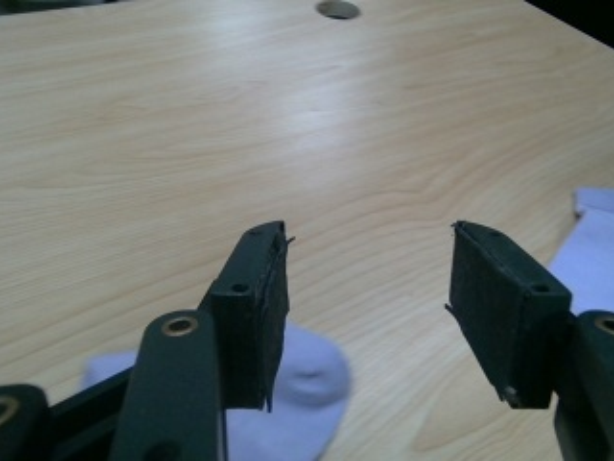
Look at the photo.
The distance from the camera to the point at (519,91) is 36.9 cm.
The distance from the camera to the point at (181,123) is 30.4 cm.
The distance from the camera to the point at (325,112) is 32.6 cm.
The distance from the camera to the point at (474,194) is 27.7 cm.
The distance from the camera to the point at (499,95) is 36.2 cm.
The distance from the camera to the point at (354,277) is 22.9 cm.
